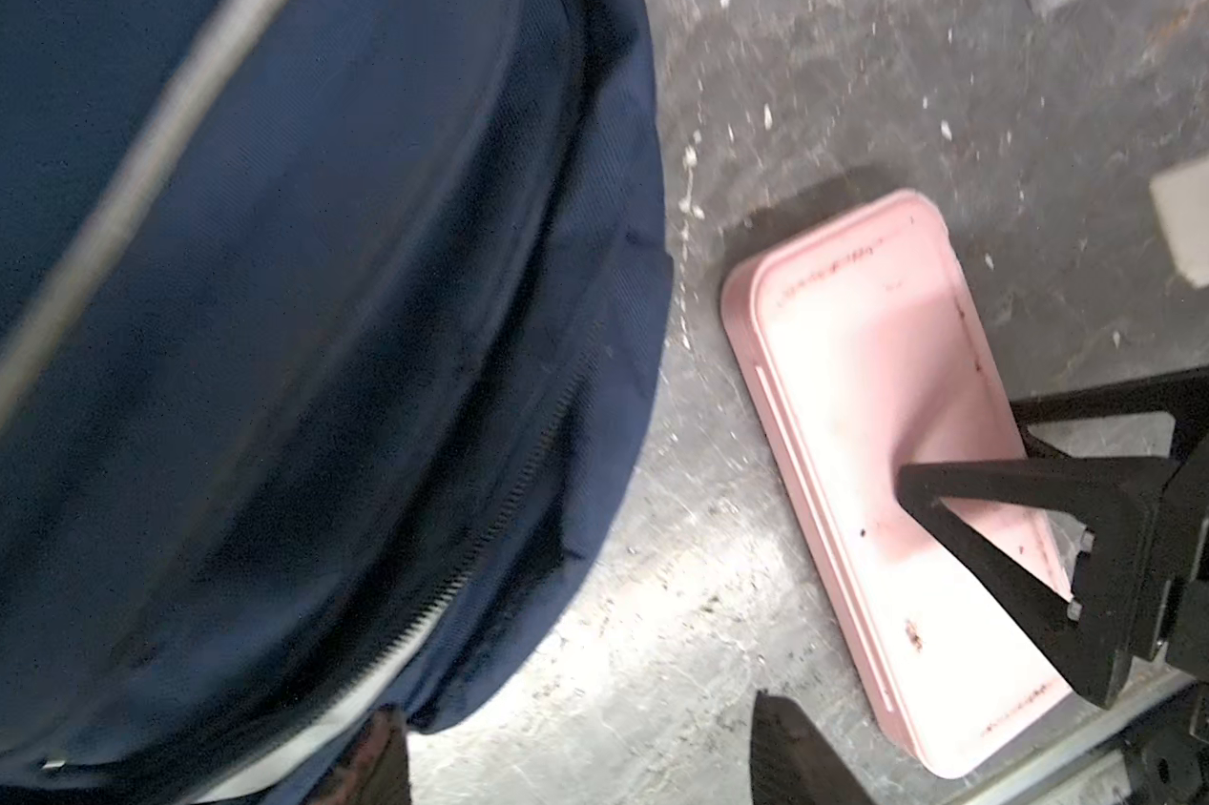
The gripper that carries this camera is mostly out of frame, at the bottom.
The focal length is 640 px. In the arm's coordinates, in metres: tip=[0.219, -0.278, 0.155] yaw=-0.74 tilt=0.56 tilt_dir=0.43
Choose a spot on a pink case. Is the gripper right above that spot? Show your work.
Pink case: pixel (857, 339)
Spot straight below the gripper: (486, 555)
Error right in the image ≈ 0.129 m
Error up in the image ≈ 0.073 m
Image right, in the arm's axes = (cos(yaw), sin(yaw)) = (cos(-0.74), sin(-0.74)) = (0.738, -0.674)
Image up, in the arm's axes = (-sin(yaw), cos(yaw)) = (0.674, 0.738)
Move = error right · image right + error up · image up = 0.129 · (0.738, -0.674) + 0.073 · (0.674, 0.738) = (0.144, -0.033) m
Goal = tip + move = (0.219, -0.278) + (0.144, -0.033) = (0.363, -0.311) m
Distance to move = √(0.144² + (-0.033)²) = 0.148 m
Lined up (within 0.02 m)? 0.148 ≥ 0.02, so no
